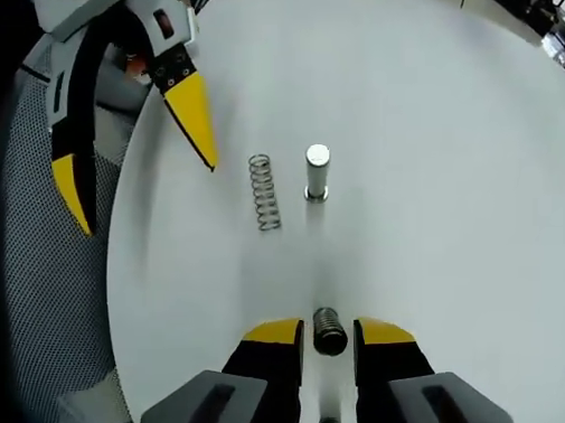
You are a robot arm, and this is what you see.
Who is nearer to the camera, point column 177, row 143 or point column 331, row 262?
point column 331, row 262
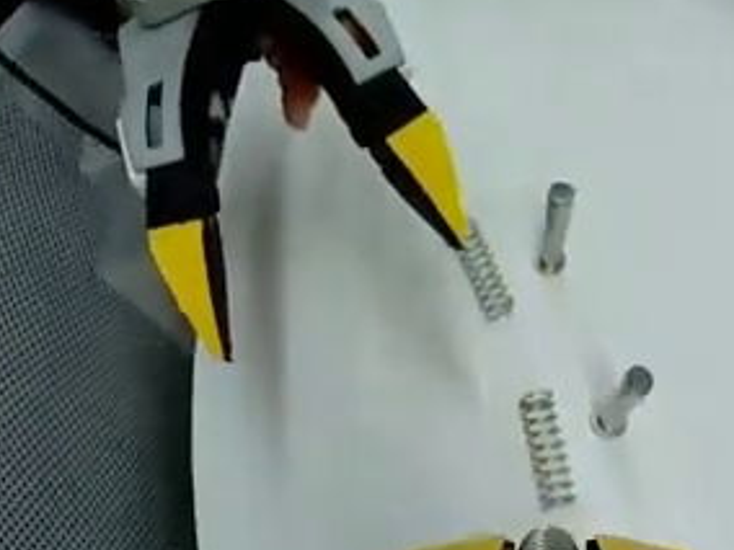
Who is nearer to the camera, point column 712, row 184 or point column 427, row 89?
point column 712, row 184
